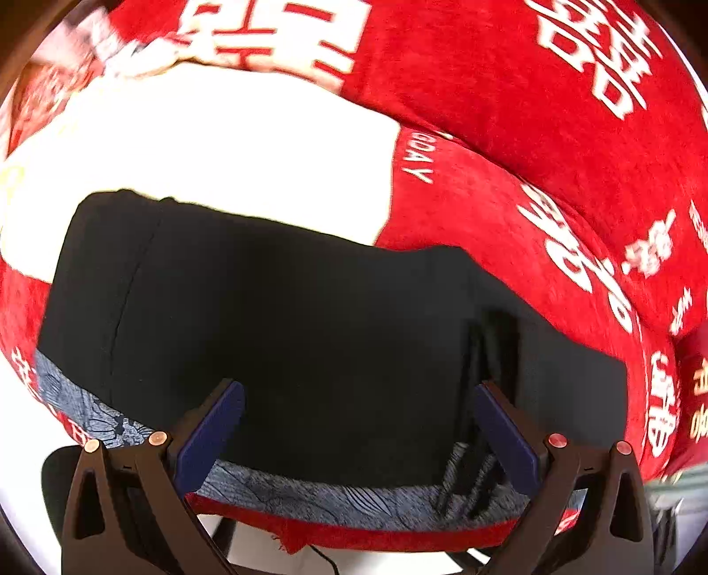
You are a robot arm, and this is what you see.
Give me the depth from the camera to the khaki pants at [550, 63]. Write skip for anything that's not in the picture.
skip
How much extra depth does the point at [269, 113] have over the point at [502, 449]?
~167 millimetres
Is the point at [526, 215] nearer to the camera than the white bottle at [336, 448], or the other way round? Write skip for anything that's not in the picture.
skip
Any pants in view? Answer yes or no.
Yes
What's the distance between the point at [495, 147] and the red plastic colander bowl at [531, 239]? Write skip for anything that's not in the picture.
skip
